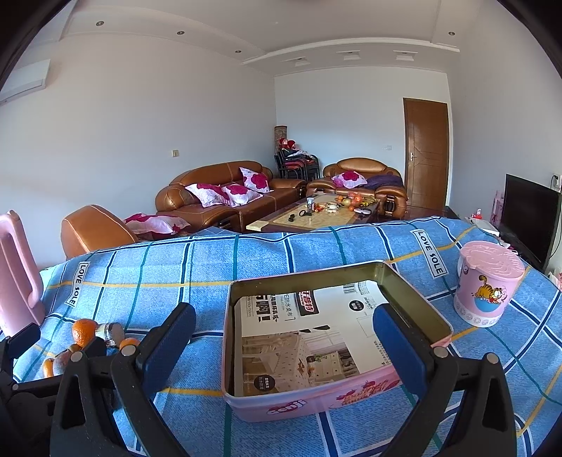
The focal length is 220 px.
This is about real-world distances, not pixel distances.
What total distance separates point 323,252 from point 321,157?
13.576 feet

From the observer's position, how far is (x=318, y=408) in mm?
130

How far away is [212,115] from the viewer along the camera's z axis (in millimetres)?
2681

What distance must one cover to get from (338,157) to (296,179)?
1.10 meters

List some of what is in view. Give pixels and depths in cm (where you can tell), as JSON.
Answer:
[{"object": "pink tub", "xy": [488, 283]}, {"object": "pink tin", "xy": [316, 401], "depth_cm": 12.3}, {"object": "printed sheet", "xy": [309, 338], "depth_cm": 21.7}]

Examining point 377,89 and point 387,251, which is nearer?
point 387,251

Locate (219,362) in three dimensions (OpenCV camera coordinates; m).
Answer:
(-0.065, 0.123, 0.189)

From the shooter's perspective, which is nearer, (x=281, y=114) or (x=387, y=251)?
(x=387, y=251)

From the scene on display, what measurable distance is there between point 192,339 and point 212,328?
0.03 metres

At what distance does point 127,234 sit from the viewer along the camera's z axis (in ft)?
2.86

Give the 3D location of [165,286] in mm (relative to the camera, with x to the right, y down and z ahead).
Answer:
(-171, 65, 278)

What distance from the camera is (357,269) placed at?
0.27 meters

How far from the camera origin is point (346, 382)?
12.0cm

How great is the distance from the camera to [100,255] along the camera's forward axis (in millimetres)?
300

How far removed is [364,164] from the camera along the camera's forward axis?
339.8 cm

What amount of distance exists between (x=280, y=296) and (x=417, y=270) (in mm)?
215

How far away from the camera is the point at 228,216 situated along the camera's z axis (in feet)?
6.63

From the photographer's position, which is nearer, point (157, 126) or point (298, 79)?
point (157, 126)
